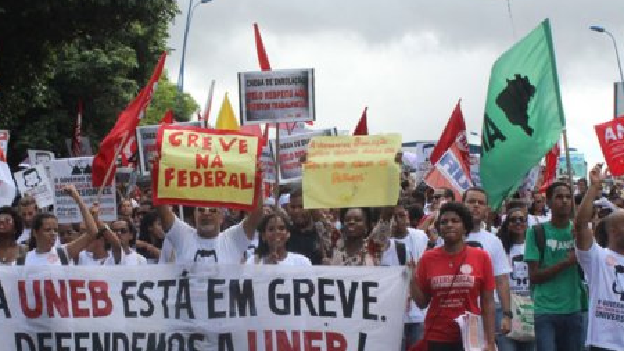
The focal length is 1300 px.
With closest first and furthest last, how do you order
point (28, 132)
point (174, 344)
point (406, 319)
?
point (174, 344)
point (406, 319)
point (28, 132)

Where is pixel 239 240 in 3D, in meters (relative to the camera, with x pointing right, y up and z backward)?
(-0.49, -0.44, -8.70)

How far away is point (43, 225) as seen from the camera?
30.5 ft

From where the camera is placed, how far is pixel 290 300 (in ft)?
28.1

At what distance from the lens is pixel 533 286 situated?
31.4 ft

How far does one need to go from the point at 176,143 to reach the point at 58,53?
22.8m

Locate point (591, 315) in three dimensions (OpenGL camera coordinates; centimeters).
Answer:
(178, -90, -845)

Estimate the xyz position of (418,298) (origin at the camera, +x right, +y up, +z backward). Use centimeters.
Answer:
(66, -78, -822)

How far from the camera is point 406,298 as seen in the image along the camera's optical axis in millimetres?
8598

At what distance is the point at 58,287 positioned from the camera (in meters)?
8.84

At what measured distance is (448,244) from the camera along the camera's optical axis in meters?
8.13

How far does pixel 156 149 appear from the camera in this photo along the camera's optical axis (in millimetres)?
8975

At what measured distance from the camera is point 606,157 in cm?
1506

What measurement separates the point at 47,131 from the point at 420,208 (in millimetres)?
24729

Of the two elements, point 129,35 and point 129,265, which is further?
point 129,35

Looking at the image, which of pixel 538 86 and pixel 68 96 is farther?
pixel 68 96

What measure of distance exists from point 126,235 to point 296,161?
4004 mm

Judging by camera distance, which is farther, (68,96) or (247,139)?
(68,96)

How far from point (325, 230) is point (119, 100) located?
26028 millimetres

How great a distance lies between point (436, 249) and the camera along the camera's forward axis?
8.28 meters

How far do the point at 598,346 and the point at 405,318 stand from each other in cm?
161

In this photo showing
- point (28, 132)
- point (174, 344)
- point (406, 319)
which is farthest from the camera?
point (28, 132)

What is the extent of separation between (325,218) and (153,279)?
370 cm
